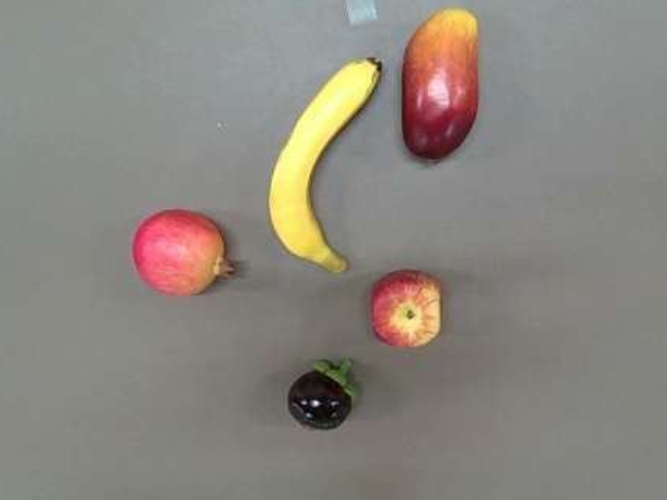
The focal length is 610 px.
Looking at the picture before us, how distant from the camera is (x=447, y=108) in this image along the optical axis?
49.5 cm

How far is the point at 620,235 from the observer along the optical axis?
556mm

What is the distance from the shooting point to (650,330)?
0.572 m

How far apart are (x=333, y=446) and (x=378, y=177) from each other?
28.2 cm

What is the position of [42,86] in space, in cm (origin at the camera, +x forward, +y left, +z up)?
(57.3, 26.1, 14.6)

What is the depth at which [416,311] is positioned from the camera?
52.5 centimetres

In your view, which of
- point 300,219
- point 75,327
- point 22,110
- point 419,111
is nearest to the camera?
point 419,111

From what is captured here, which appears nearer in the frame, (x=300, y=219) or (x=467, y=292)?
(x=300, y=219)

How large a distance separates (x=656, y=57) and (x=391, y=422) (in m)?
0.422

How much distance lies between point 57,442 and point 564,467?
54.2cm

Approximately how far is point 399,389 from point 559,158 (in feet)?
0.891

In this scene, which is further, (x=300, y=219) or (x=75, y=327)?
(x=75, y=327)

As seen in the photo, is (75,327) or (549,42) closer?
(549,42)

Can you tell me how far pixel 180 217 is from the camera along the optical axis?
1.791 ft

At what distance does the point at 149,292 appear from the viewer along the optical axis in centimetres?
60.5

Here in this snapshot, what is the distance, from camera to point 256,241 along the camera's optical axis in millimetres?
587

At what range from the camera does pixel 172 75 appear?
562 mm

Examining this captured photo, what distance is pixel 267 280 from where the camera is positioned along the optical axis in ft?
1.949

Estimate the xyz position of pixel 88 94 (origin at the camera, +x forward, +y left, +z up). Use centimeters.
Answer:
(57.1, 22.0, 13.9)

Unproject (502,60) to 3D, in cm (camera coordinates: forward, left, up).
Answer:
(53.6, -14.8, 16.6)

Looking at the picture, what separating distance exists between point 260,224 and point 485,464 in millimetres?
341

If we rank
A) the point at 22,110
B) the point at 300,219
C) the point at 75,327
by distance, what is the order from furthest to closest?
the point at 75,327, the point at 22,110, the point at 300,219

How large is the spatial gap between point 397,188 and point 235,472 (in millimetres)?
347
